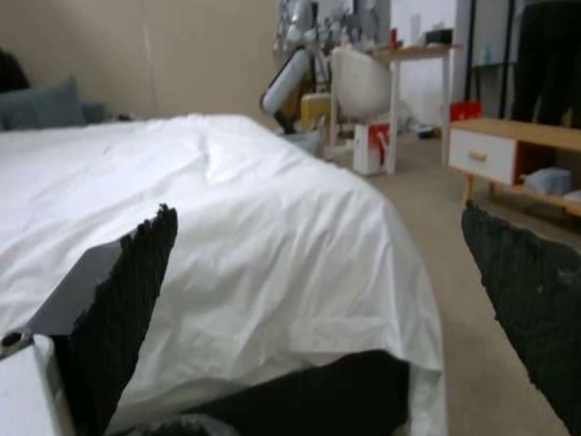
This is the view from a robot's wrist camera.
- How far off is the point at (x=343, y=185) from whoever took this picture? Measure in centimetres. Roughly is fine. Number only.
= 62
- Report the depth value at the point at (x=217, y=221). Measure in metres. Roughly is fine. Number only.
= 0.53
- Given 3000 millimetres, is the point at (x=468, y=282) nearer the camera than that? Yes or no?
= Yes.
